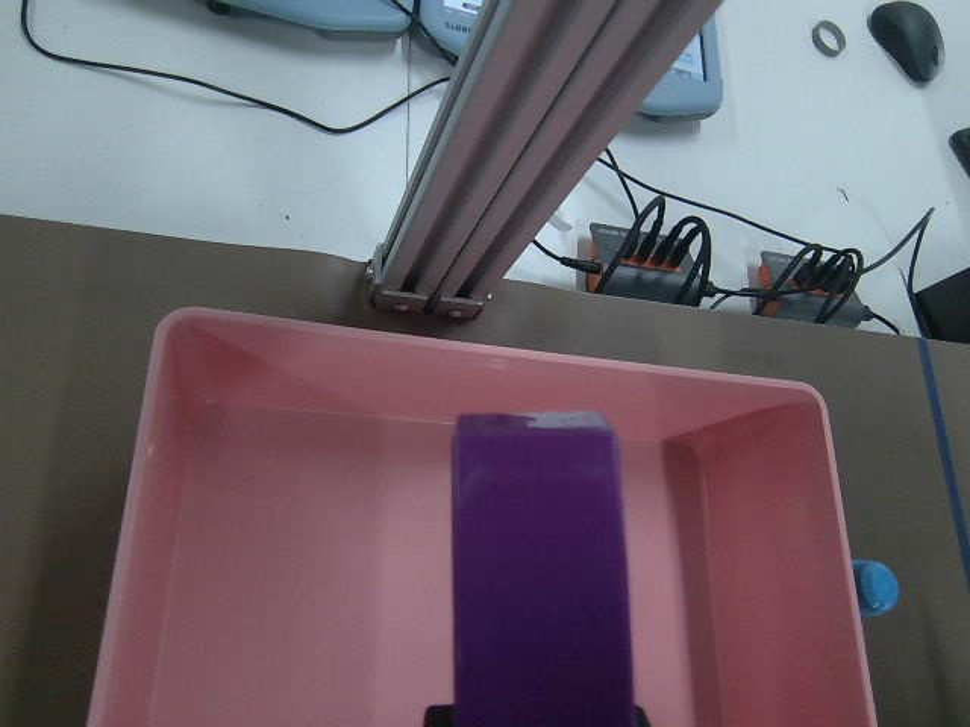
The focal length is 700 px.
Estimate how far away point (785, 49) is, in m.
0.786
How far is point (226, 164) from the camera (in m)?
0.529
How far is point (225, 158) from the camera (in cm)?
53.0
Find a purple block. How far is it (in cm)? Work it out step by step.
Position in the image: (543, 659)
Opposite edges: (453, 571), (626, 569)
Apparent size = √((626 − 453)² + (571 − 569)²) = 173 px
Physical size ≈ 3.0 cm
Depth = focal length × physical size ÷ apparent size = 700 × 3.0 ÷ 173 = 12.1 cm
